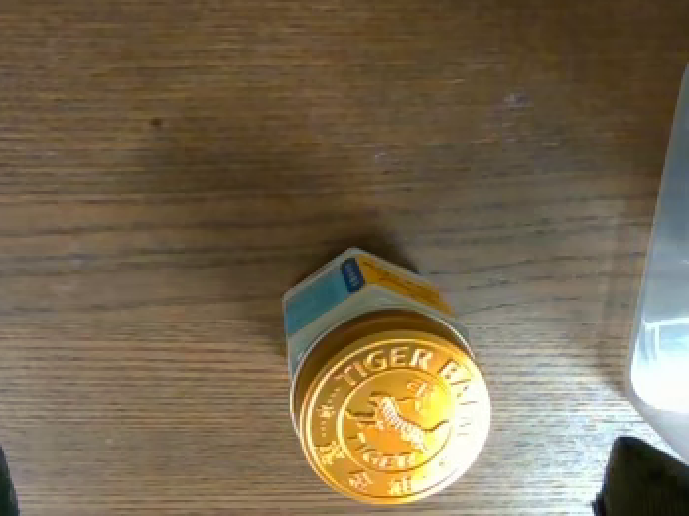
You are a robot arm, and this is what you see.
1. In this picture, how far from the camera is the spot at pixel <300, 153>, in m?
0.161
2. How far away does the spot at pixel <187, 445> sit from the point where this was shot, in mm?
181
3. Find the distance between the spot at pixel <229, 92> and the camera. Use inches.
6.1
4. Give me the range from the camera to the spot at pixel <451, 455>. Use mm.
131
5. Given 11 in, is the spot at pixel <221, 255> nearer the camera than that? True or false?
true
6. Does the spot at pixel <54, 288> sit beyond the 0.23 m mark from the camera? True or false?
false
